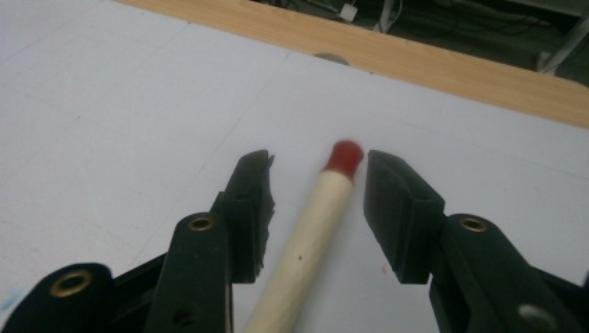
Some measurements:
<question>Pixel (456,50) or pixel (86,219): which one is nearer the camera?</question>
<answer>Pixel (86,219).</answer>
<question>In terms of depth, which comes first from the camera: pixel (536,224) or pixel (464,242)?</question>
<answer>Pixel (464,242).</answer>
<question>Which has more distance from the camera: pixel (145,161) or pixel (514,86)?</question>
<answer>Pixel (514,86).</answer>
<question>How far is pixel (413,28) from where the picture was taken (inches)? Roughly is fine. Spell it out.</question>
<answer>Sixty inches.</answer>
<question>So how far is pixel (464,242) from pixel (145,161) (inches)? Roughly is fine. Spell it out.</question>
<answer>Eight inches.</answer>
